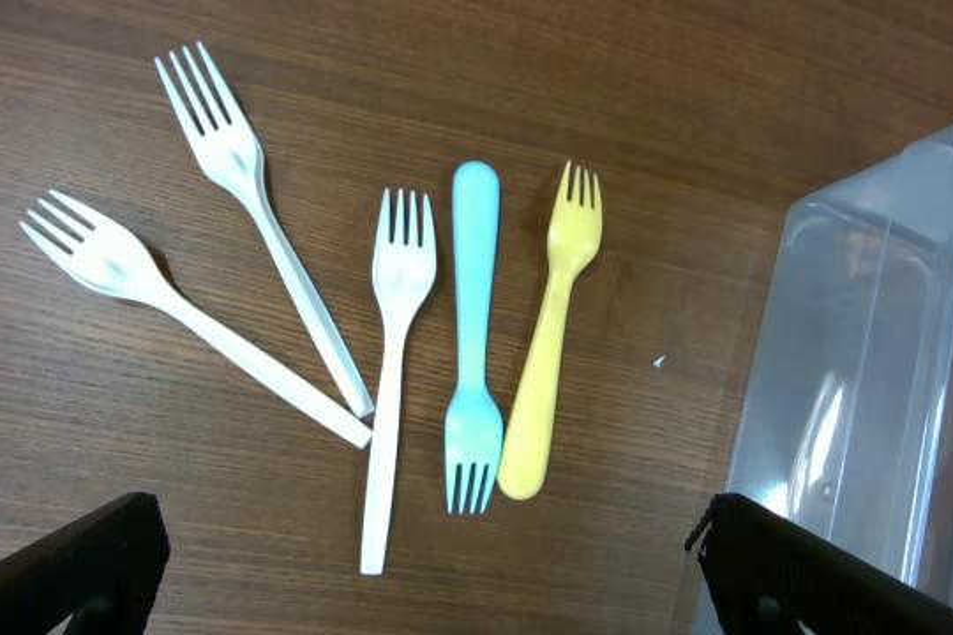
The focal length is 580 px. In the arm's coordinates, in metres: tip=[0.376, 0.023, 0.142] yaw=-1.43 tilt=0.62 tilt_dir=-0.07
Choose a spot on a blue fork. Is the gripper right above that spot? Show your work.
Blue fork: pixel (475, 425)
Where the gripper would land: (380, 449)
Gap right in the image ≈ 0.040 m
Gap up in the image ≈ 0.011 m
Image right, in the arm's axes = (cos(yaw), sin(yaw)) = (cos(-1.43), sin(-1.43)) = (0.140, -0.990)
Image up, in the arm's axes = (-sin(yaw), cos(yaw)) = (0.990, 0.140)
Move = gap right × image right + gap up × image up = 0.040 × (0.140, -0.990) + 0.011 × (0.990, 0.140) = (0.016, -0.038) m
Goal = tip + move = (0.376, 0.023) + (0.016, -0.038) = (0.392, -0.015) m
Distance to move = √(0.016² + (-0.038)²) = 0.041 m
Lined up (within 0.02 m)? 0.041 ≥ 0.02, so no
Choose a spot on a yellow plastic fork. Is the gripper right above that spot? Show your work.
Yellow plastic fork: pixel (576, 214)
Where the gripper would land: (380, 449)
Gap right in the image ≈ 0.086 m
Gap up in the image ≈ 0.108 m
Image right, in the arm's axes = (cos(yaw), sin(yaw)) = (cos(-1.43), sin(-1.43)) = (0.140, -0.990)
Image up, in the arm's axes = (-sin(yaw), cos(yaw)) = (0.990, 0.140)
Move = gap right × image right + gap up × image up = 0.086 × (0.140, -0.990) + 0.108 × (0.990, 0.140) = (0.119, -0.070) m
Goal = tip + move = (0.376, 0.023) + (0.119, -0.070) = (0.495, -0.047) m
Distance to move = √(0.119² + (-0.070)²) = 0.138 m
Lined up (within 0.02 m)? 0.138 ≥ 0.02, so no
